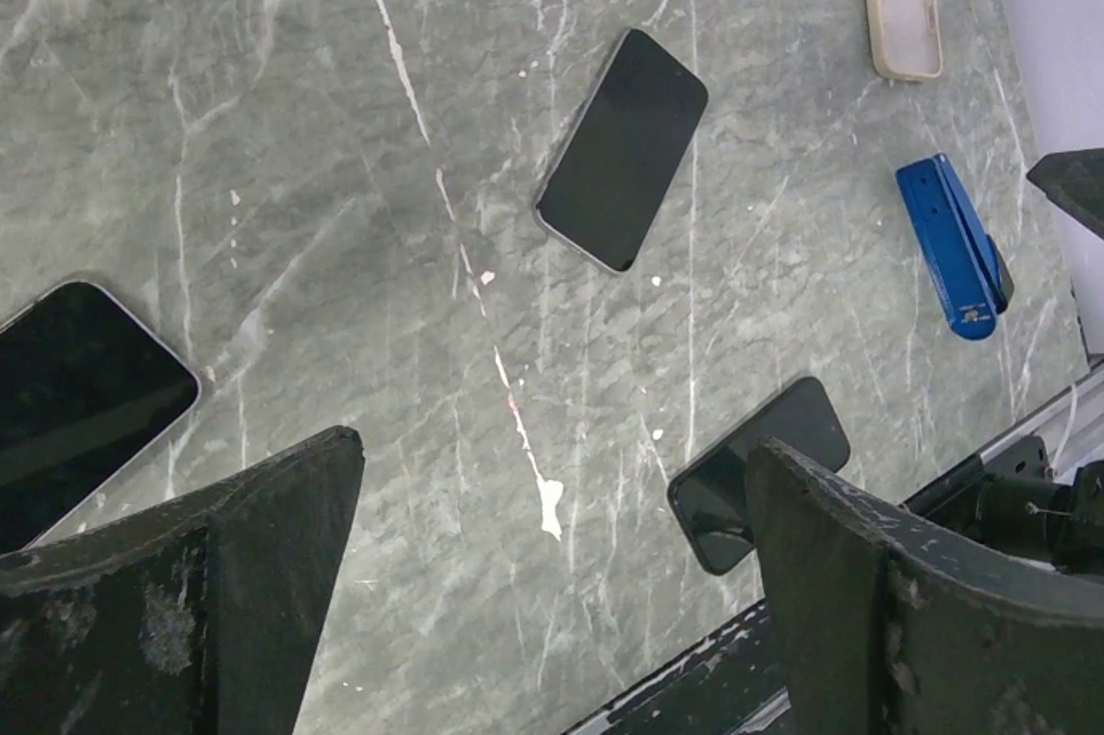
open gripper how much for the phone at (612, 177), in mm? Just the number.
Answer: 70
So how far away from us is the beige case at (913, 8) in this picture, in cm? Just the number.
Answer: 58.1
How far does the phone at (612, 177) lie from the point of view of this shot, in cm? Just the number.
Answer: 41.7
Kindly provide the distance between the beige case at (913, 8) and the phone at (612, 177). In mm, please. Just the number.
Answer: 363
